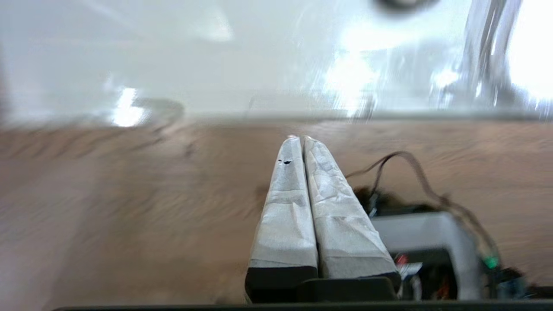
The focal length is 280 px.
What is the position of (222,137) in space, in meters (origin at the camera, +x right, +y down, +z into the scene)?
(-0.164, -0.069, 0.880)

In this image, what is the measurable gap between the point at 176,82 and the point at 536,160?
3.954ft

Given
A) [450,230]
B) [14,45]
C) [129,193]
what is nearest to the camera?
[14,45]

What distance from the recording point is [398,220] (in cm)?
68.5

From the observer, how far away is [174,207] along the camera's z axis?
91.9 centimetres

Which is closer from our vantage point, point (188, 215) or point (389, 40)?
point (389, 40)

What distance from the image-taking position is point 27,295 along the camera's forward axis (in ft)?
3.08

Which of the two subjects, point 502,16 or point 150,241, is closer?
point 502,16

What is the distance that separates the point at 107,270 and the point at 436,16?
111.9cm

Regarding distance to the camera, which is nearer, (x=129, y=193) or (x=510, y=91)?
(x=510, y=91)

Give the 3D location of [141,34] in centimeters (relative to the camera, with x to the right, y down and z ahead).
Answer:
(-12.2, -11.4, 25.8)

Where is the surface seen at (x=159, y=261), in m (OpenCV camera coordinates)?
(-0.390, 0.346, 0.951)

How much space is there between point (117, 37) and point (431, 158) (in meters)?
0.95

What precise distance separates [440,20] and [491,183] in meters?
0.93

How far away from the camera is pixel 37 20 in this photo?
0.818 ft

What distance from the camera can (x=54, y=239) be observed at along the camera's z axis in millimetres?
939

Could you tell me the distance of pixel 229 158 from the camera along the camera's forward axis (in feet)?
2.93

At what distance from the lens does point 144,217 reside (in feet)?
3.03

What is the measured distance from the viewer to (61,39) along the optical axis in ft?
0.83

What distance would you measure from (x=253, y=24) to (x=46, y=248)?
1086 mm

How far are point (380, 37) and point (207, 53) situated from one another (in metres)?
0.17

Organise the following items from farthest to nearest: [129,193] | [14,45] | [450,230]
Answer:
[129,193] > [450,230] > [14,45]

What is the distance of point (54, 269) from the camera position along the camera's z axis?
0.95 m
